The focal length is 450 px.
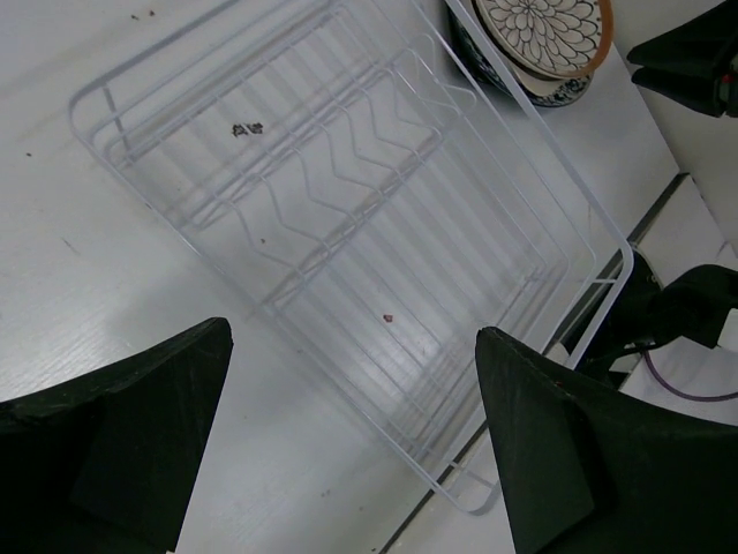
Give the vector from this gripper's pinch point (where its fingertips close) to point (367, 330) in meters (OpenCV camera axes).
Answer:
(0.004, 0.032, 0.294)

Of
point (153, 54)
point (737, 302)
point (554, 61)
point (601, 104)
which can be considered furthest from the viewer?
point (601, 104)

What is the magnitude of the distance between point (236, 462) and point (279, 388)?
69 millimetres

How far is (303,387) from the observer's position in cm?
41.0

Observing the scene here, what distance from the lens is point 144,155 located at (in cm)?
36.9

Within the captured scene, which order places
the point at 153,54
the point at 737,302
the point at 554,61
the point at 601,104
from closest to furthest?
the point at 153,54
the point at 737,302
the point at 554,61
the point at 601,104

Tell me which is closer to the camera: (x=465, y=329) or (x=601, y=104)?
(x=465, y=329)

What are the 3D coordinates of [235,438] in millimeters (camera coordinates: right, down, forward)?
(-113, 132, 381)

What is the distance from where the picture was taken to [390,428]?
0.445 meters

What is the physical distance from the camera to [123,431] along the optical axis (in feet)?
0.287

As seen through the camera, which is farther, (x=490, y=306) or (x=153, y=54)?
(x=490, y=306)

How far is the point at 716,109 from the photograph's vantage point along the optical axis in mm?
397

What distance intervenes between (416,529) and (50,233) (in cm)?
41.5

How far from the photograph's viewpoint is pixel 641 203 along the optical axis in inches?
25.78

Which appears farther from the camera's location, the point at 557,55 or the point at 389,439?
the point at 557,55

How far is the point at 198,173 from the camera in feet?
1.269

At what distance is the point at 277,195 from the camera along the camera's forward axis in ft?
1.367

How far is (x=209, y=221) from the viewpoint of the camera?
387mm

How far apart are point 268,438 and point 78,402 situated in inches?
13.21

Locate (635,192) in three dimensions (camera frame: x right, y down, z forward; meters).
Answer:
(0.387, -0.129, 0.652)

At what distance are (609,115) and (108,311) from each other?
67.0 centimetres

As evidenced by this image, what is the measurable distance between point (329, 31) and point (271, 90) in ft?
0.311

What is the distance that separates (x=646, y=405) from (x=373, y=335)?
369 millimetres

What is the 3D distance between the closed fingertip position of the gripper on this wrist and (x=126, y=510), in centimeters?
7.9

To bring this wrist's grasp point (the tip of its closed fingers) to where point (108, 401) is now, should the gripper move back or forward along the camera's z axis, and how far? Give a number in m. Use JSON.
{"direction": "back", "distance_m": 0.067}

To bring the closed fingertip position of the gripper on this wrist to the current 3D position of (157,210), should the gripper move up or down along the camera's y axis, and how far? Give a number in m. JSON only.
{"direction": "up", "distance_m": 0.074}

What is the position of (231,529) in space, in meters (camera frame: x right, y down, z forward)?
(-0.115, 0.206, 0.373)
